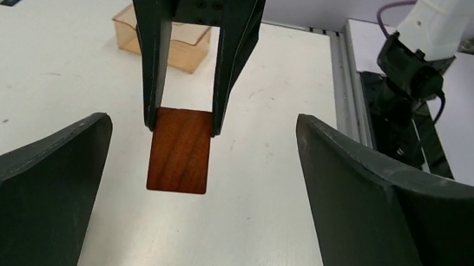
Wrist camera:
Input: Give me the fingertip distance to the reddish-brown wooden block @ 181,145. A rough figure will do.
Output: About 0.03 metres
